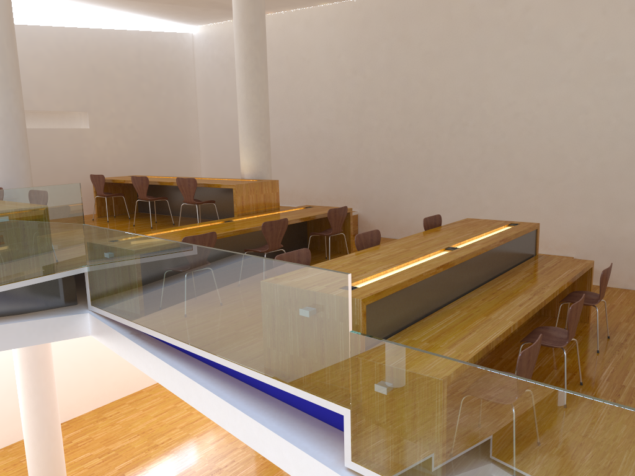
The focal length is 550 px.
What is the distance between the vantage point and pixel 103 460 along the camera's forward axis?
25.7ft

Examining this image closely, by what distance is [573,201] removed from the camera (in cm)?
658

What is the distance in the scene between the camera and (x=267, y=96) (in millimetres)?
7411

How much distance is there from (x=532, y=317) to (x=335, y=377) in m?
3.12

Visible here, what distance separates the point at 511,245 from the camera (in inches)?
194

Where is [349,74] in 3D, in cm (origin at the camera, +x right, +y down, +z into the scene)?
(48, -246, 826)

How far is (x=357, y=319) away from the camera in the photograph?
307 centimetres

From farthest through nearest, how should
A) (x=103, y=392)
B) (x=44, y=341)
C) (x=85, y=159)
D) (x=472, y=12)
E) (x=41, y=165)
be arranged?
(x=103, y=392) → (x=85, y=159) → (x=41, y=165) → (x=472, y=12) → (x=44, y=341)

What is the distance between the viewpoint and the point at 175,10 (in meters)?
8.77

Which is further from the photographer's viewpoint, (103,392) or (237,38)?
(103,392)

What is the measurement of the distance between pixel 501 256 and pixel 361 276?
1783mm

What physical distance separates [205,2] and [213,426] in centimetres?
655

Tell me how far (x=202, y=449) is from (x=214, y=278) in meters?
5.23

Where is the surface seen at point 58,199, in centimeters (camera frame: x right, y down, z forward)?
(-227, -34, 483)

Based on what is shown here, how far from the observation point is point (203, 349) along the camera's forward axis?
397cm

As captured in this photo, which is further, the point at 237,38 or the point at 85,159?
the point at 85,159

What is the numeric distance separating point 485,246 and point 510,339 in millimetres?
1030

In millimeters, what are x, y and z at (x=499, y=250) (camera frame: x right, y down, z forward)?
(1552, 108, 4690)

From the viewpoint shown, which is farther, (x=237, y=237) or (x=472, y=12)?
(x=472, y=12)

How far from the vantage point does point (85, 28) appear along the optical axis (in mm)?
8640

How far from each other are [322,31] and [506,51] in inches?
115

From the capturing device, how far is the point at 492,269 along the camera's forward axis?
4.60 meters

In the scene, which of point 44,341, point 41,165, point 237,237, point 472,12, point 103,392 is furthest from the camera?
point 103,392
